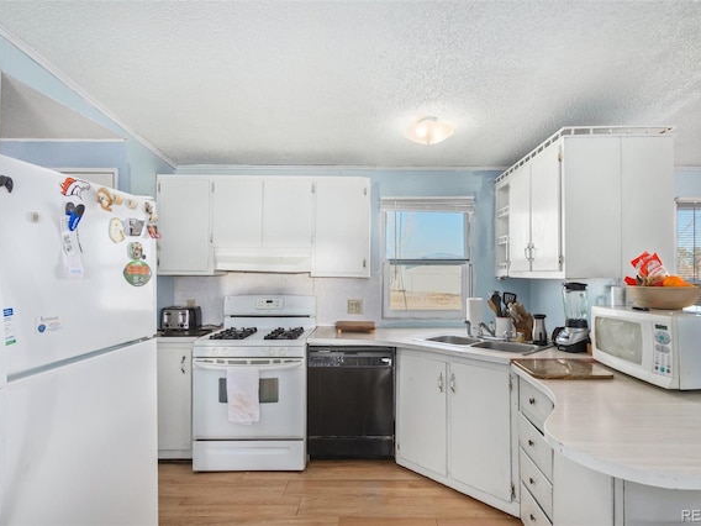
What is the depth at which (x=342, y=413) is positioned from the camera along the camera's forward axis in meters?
2.76

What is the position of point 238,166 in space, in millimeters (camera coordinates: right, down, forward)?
(-1019, -890, 3511)

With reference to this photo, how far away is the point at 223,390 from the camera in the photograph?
2.73 m

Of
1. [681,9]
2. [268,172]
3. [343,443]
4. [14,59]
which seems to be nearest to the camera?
[681,9]

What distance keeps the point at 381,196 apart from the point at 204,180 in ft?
4.99

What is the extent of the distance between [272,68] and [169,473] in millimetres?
2725

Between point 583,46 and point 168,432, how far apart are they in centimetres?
344

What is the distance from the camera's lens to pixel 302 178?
315 centimetres

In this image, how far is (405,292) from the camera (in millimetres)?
3444

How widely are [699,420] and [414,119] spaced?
195 cm

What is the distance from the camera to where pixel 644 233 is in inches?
79.8

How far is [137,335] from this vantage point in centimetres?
168

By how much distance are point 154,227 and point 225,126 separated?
1.05 metres

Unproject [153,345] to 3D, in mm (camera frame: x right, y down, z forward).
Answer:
(-927, 388, 1825)

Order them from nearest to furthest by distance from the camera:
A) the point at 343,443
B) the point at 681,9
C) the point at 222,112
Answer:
1. the point at 681,9
2. the point at 222,112
3. the point at 343,443

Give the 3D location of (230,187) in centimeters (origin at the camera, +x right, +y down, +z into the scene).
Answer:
(-99, -63, 317)

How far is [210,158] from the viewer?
10.9 ft

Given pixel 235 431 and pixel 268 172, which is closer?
pixel 235 431

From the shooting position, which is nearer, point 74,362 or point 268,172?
point 74,362

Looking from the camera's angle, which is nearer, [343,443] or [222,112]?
[222,112]

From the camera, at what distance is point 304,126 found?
8.25ft

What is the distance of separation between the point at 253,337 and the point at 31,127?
6.23ft

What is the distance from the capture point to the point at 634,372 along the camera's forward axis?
5.32 feet
